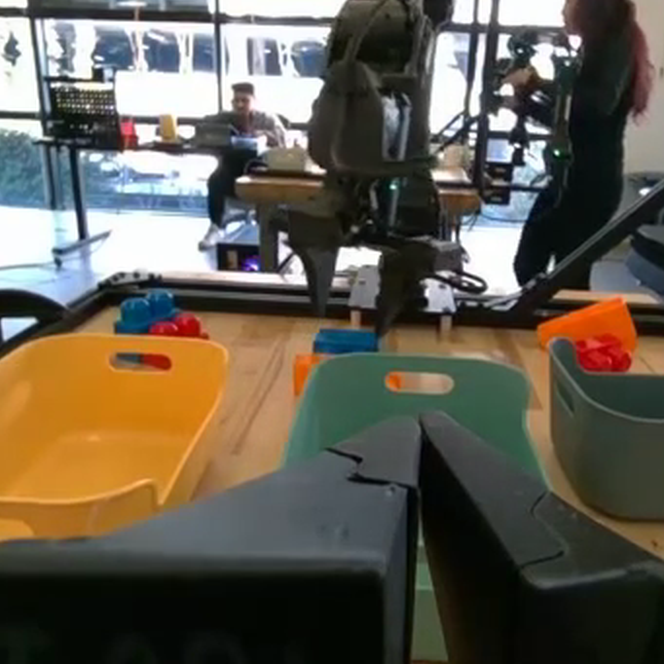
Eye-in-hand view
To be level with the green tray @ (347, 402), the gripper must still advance 30.5 cm.
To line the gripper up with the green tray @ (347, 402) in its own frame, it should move 1.8 cm to the left and 14.4 cm down.
